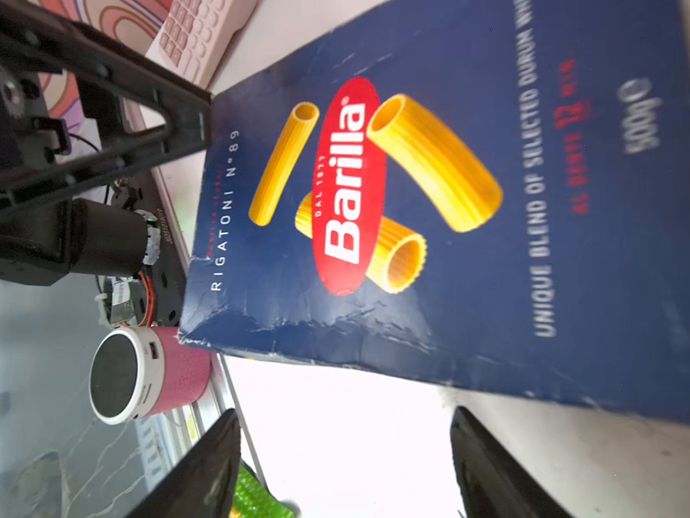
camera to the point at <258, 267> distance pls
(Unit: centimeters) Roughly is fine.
14 cm

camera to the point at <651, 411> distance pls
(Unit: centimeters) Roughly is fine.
7 cm

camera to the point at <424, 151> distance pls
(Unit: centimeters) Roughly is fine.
10 cm

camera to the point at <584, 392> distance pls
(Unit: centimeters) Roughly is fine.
7 cm

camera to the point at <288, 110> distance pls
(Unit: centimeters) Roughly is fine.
14 cm

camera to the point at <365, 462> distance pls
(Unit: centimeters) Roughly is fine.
17 cm

